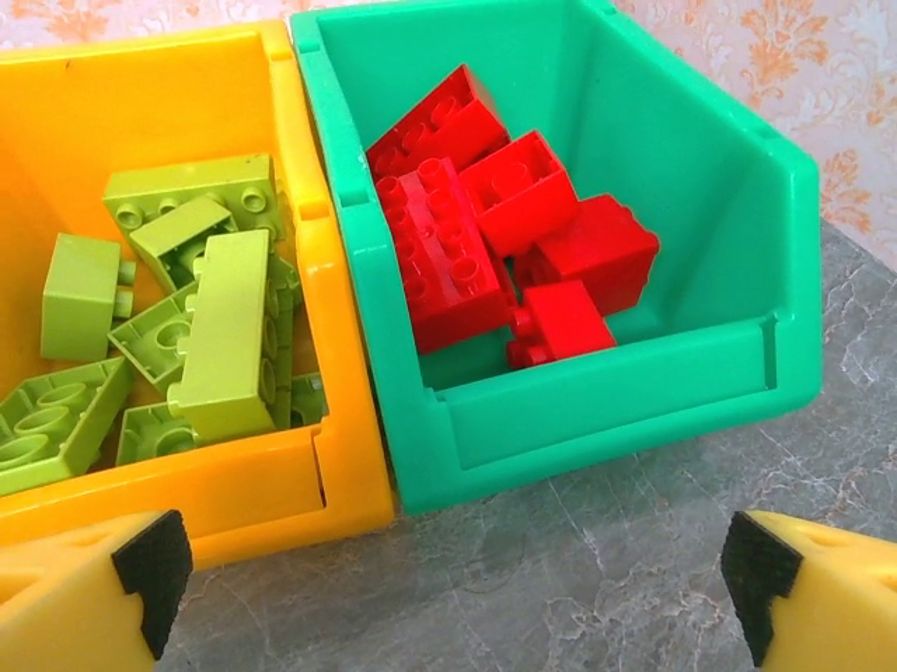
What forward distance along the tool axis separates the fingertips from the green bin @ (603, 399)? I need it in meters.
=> 0.050 meters
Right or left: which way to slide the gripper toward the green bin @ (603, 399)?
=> right
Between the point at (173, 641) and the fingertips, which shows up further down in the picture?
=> the point at (173, 641)
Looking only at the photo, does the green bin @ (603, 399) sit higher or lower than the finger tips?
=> higher
